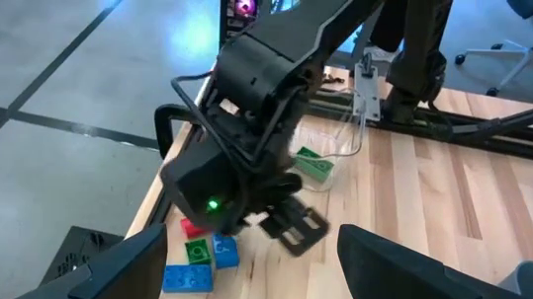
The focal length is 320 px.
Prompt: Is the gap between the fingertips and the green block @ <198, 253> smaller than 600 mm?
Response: Yes

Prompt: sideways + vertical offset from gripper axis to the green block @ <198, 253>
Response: 48 mm to the left, 192 mm down

